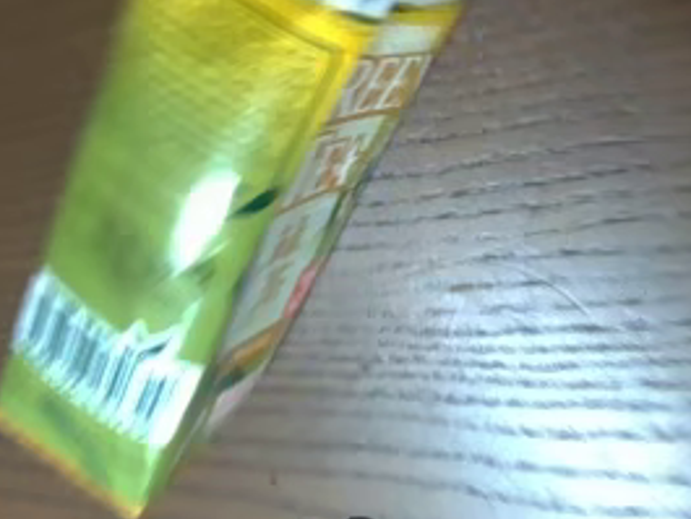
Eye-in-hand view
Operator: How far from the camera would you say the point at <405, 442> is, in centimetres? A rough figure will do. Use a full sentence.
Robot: Looking through the camera, the point at <405, 442> is about 21 cm away.
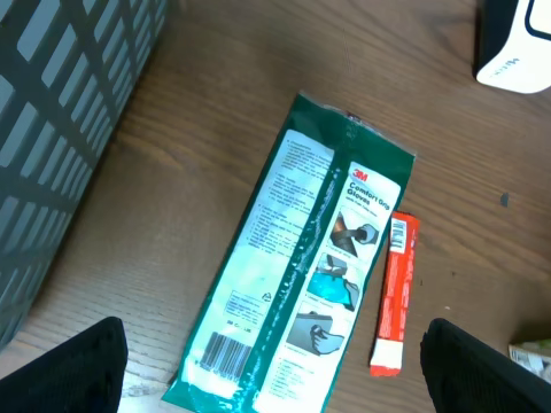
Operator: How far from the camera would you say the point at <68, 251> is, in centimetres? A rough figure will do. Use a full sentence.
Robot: Looking through the camera, the point at <68, 251> is about 31 cm away.
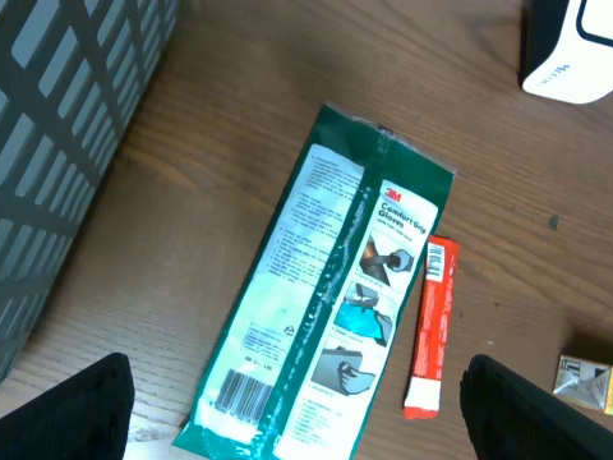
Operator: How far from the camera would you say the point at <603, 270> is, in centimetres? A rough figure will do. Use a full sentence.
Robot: Looking through the camera, the point at <603, 270> is about 42 cm away.
